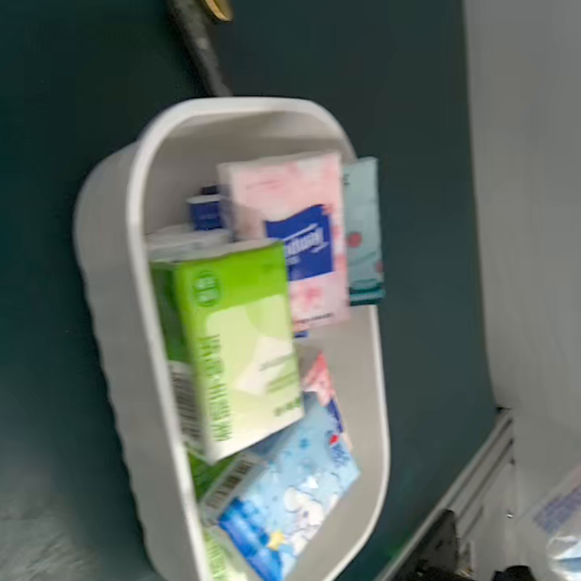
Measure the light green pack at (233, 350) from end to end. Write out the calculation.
True span ≈ 7.2 cm
Endpoints: (215, 251), (251, 443)
Apparent span = √((251 - 215)² + (443 - 251)²) = 195 px
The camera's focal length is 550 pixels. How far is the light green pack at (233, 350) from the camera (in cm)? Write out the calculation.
Distance = focal length × true span / apparent span = 550 × 7.2 / 195 = 20.3 cm
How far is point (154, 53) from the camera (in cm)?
27.5
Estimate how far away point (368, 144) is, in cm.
42.7
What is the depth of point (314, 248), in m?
0.242
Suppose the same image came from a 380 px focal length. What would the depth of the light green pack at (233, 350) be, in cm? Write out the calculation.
Distance = focal length × true span / apparent span = 380 × 7.2 / 195 = 14.0 cm
